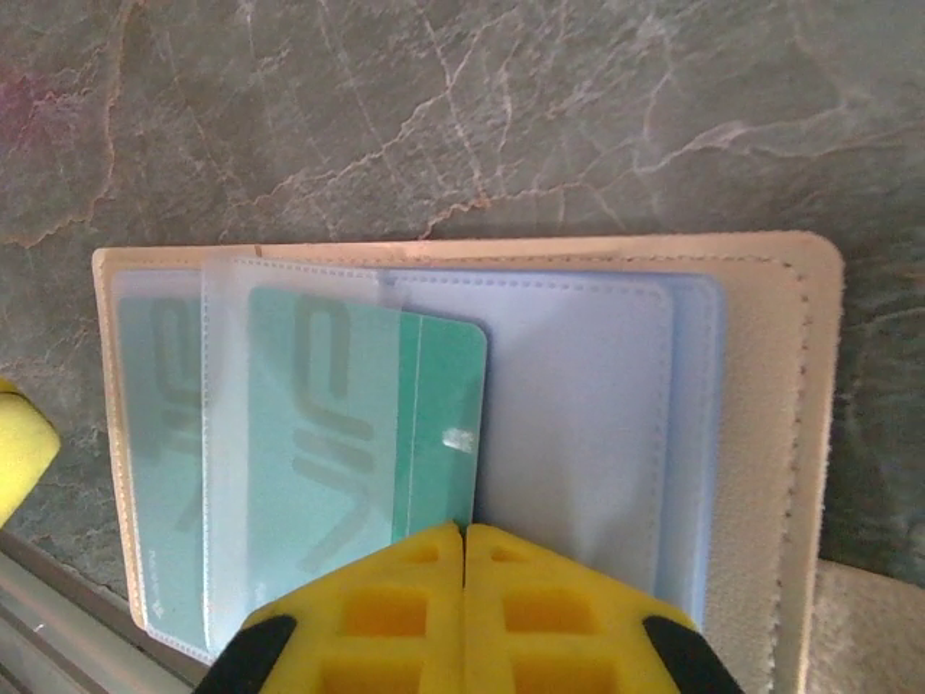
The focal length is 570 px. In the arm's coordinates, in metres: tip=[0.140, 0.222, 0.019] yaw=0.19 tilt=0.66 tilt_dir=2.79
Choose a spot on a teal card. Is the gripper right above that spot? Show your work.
Teal card: at (362, 420)
Spot straight below the gripper: (492, 538)
Offset right in the picture: about -0.021 m
Offset up in the picture: about 0.020 m
Picture right, in the arm's axes = (cos(yaw), sin(yaw)) = (cos(0.19), sin(0.19)) = (0.982, 0.189)
Picture up, in the arm's axes = (-sin(yaw), cos(yaw)) = (-0.189, 0.982)
Move = offset right * picture right + offset up * picture up = -0.021 * (0.982, 0.189) + 0.020 * (-0.189, 0.982) = (-0.024, 0.016) m
Goal = tip + move = (0.140, 0.222) + (-0.024, 0.016) = (0.116, 0.238) m
Length of the move = sqrt((-0.024)^2 + 0.016^2) = 0.029 m
Lined up (within 0.02 m)? 0.029 >= 0.02, so no
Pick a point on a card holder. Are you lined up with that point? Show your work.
Card holder: at (760, 434)
Spot straight below the gripper: (492, 538)
Offset right in the picture: about 0.041 m
Offset up in the picture: about 0.027 m
Picture right, in the arm's axes = (cos(yaw), sin(yaw)) = (cos(0.19), sin(0.19)) = (0.982, 0.189)
Picture up, in the arm's axes = (-sin(yaw), cos(yaw)) = (-0.189, 0.982)
Move = offset right * picture right + offset up * picture up = 0.041 * (0.982, 0.189) + 0.027 * (-0.189, 0.982) = (0.035, 0.034) m
Goal = tip + move = (0.140, 0.222) + (0.035, 0.034) = (0.175, 0.256) m
Length of the move = sqrt(0.035^2 + 0.034^2) = 0.049 m
Lined up (within 0.02 m)? 0.049 >= 0.02, so no
